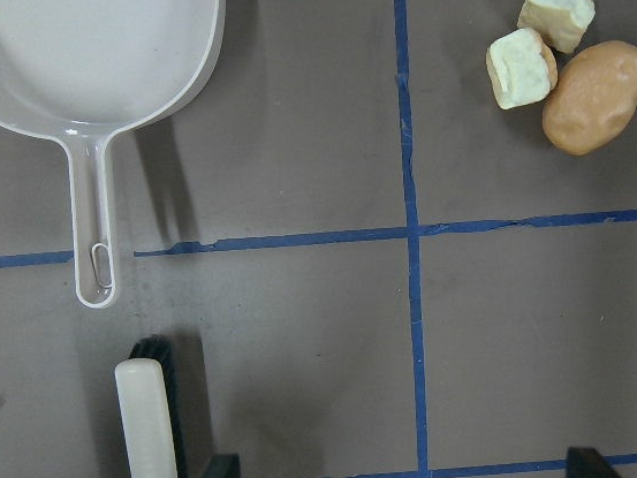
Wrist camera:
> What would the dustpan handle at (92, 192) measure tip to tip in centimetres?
Approx. 13.2 cm.
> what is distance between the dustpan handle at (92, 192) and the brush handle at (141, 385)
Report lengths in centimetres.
Approx. 16.0 cm.
